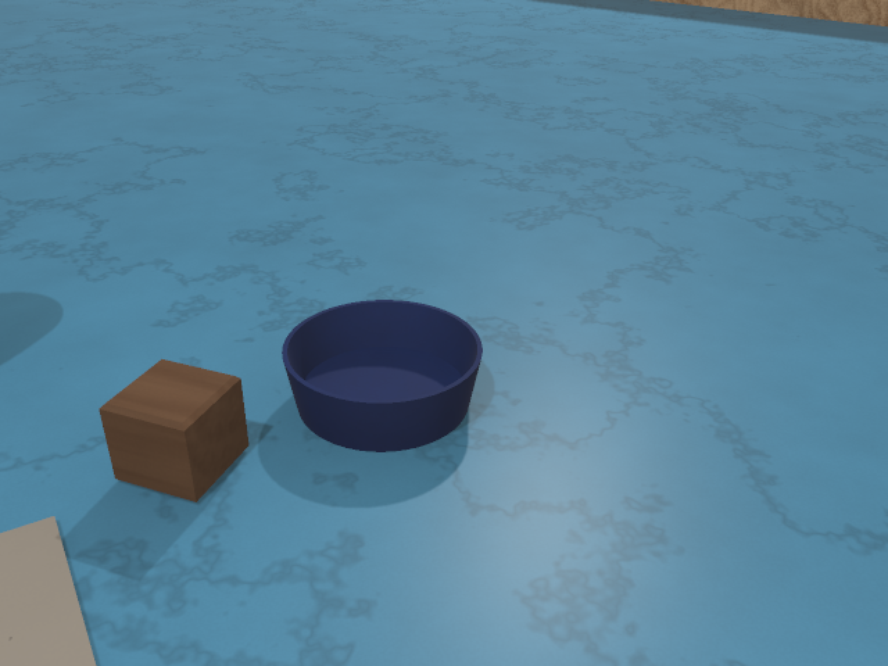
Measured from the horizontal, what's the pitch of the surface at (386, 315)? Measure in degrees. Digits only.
80

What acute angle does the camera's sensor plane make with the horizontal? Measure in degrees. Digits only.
60

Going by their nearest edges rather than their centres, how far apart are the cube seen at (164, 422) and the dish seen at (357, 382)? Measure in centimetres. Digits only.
1.6

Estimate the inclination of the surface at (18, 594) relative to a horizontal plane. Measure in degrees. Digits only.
0

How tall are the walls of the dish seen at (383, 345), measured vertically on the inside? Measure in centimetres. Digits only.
1.7

